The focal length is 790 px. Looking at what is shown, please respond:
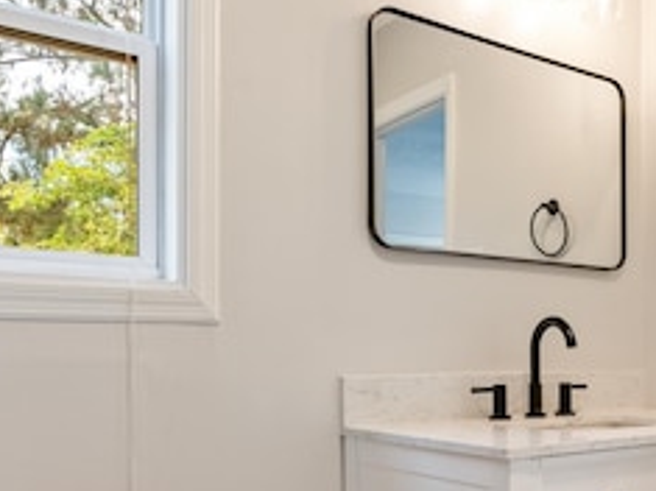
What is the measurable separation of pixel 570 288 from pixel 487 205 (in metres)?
0.33

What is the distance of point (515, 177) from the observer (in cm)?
196

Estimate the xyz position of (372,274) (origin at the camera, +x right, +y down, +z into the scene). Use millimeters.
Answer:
(104, 66, 1752)

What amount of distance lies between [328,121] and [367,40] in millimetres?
205

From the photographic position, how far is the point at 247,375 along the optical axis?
1.61 m

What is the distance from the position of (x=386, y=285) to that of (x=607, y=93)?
87 centimetres

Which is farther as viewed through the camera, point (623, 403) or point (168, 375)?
point (623, 403)

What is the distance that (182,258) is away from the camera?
161 cm

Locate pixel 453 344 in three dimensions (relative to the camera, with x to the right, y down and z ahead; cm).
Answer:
(29, 23, 182)

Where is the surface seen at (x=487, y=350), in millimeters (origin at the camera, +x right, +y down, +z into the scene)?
(376, 247, 1855)

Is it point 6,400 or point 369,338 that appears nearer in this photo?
point 6,400

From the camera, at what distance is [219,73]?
166 cm

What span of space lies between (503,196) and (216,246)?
28.0 inches

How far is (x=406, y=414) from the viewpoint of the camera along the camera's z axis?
1.71 m

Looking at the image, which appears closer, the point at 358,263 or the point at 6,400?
the point at 6,400

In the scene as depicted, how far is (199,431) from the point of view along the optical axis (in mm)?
1561

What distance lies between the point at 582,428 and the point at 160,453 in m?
0.80

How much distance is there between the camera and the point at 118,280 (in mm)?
1589

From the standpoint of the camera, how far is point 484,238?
1887 millimetres

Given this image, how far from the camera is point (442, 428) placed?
1536 mm

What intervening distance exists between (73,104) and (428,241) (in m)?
0.71
